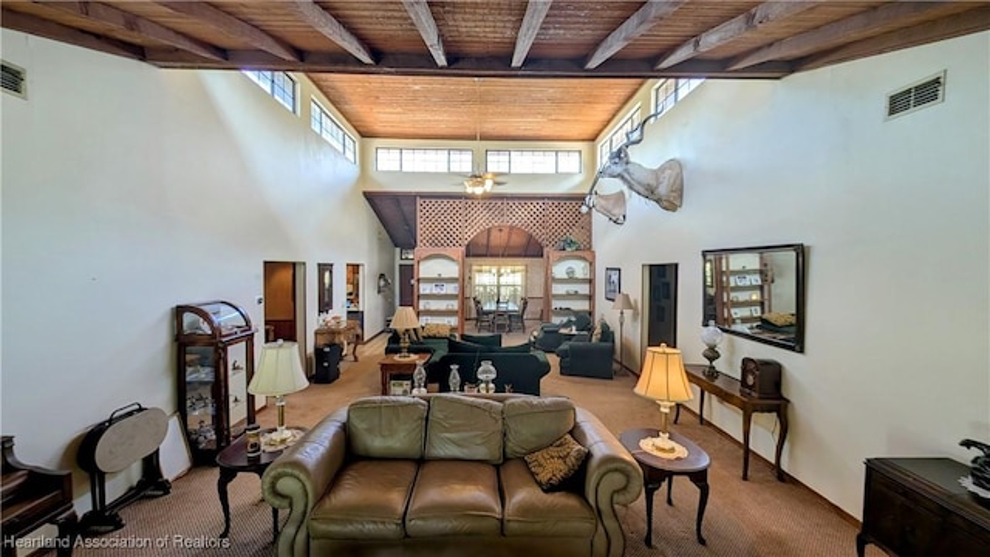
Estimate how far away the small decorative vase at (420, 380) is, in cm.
356.2
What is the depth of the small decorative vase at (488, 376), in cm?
346.1
